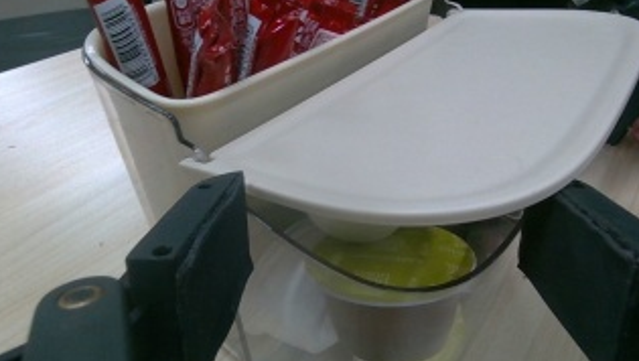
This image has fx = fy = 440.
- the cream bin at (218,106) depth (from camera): 5.0 inches
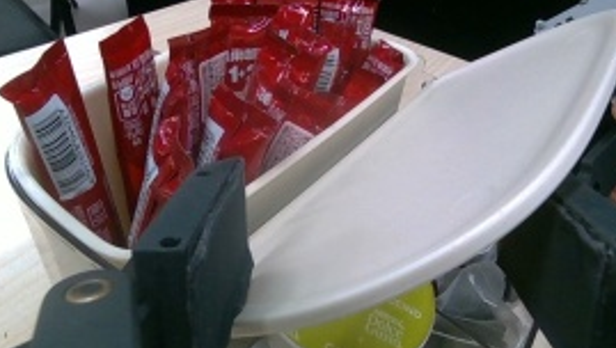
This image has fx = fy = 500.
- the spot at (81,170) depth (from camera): 6.0 inches
